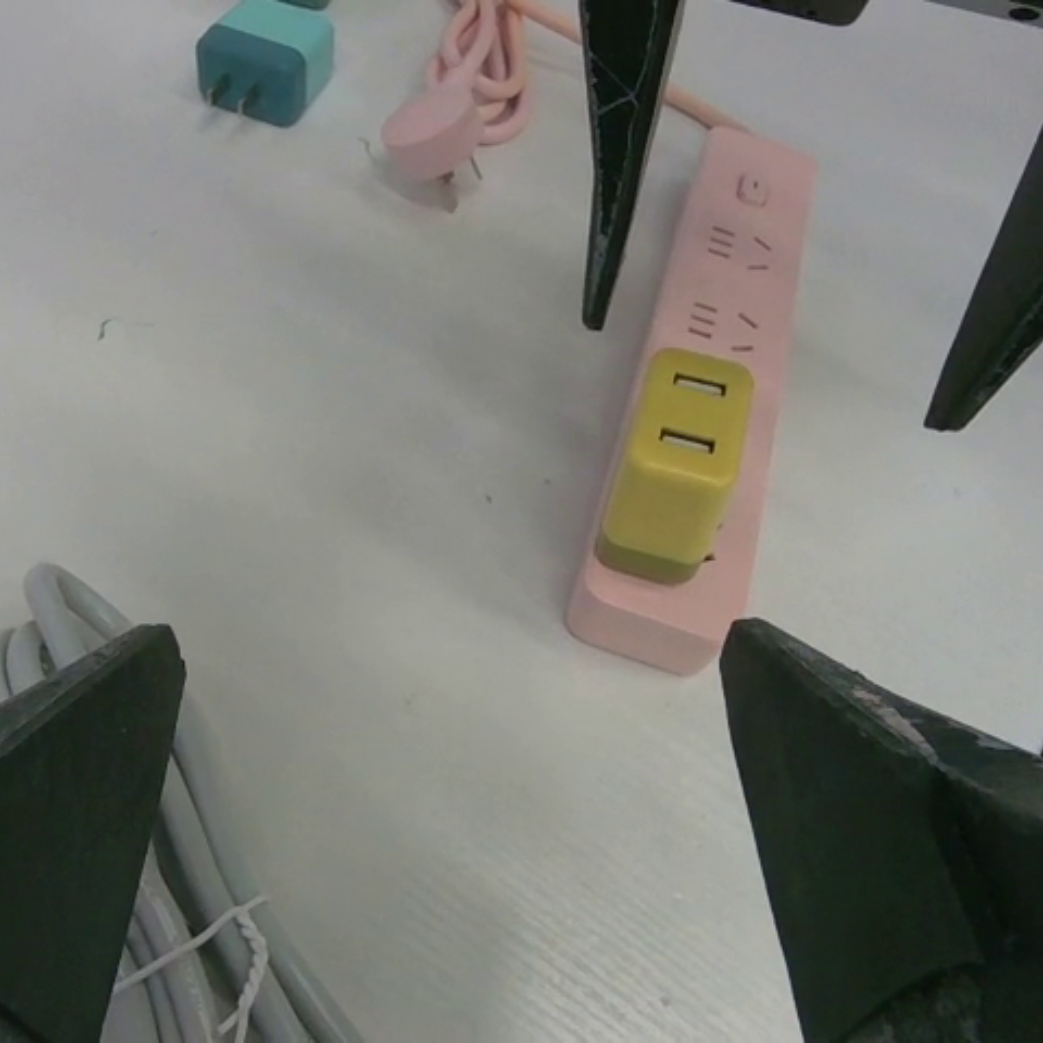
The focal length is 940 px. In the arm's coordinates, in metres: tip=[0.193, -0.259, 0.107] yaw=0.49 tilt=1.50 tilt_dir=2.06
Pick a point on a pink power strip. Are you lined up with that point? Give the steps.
Pink power strip: at (657, 624)
Going straight down, the gripper lands at: (411, 833)
Gap right in the image ≈ 0.060 m
Gap up in the image ≈ 0.049 m
Image right, in the arm's axes = (cos(yaw), sin(yaw)) = (cos(0.49), sin(0.49)) = (0.882, 0.471)
Image up, in the arm's axes = (-sin(yaw), cos(yaw)) = (-0.471, 0.882)
Move = gap right × image right + gap up × image up = 0.060 × (0.882, 0.471) + 0.049 × (-0.471, 0.882) = (0.030, 0.071) m
New position = tip + move = (0.193, -0.259) + (0.030, 0.071) = (0.223, -0.188) m
Distance to move = √(0.030² + 0.071²) = 0.077 m
Lined up (within 0.02 m)? 0.077 ≥ 0.02, so no
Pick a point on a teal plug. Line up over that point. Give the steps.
Teal plug: at (255, 55)
Going straight down, the gripper lands at: (411, 833)
Gap right in the image ≈ -0.071 m
Gap up in the image ≈ 0.281 m
Image right, in the arm's axes = (cos(yaw), sin(yaw)) = (cos(0.49), sin(0.49)) = (0.882, 0.471)
Image up, in the arm's axes = (-sin(yaw), cos(yaw)) = (-0.471, 0.882)
Move = gap right × image right + gap up × image up = -0.071 × (0.882, 0.471) + 0.281 × (-0.471, 0.882) = (-0.195, 0.214) m
New position = tip + move = (0.193, -0.259) + (-0.195, 0.214) = (-0.002, -0.045) m
Distance to move = √((-0.195)² + 0.214²) = 0.290 m
Lined up already (within 0.02 m)? 0.290 ≥ 0.02, so no
